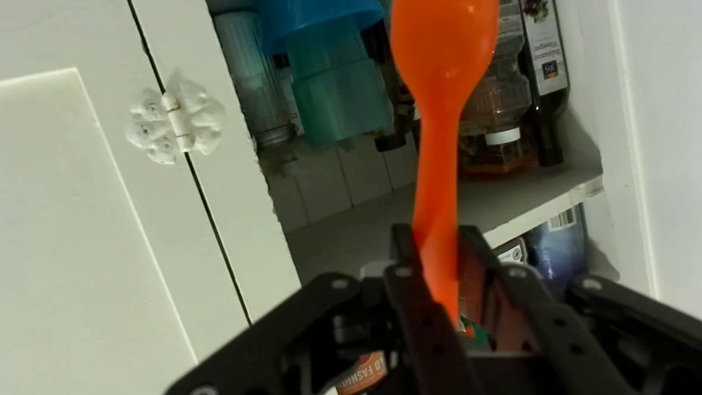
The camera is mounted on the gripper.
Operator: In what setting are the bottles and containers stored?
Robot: On shelves inside a white cupboard
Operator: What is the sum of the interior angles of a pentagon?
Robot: 540 degrees
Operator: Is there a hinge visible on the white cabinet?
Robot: Yes, a white hinge is visible on the cabinet.
Operator: Depth of the point at pixel (340, 89) from the viewer, in cm?
Robot: 40.1cm
Operator: What's the distance from my viewpoint to the surface at (244, 335), in cm?
Robot: 9.9cm
Operator: how far away is the spoon at pixel (442, 59) from the camera in this shot
Use cm.
Robot: 16.6cm
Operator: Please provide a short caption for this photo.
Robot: Gripper holding an orange spoon before an open cupboard
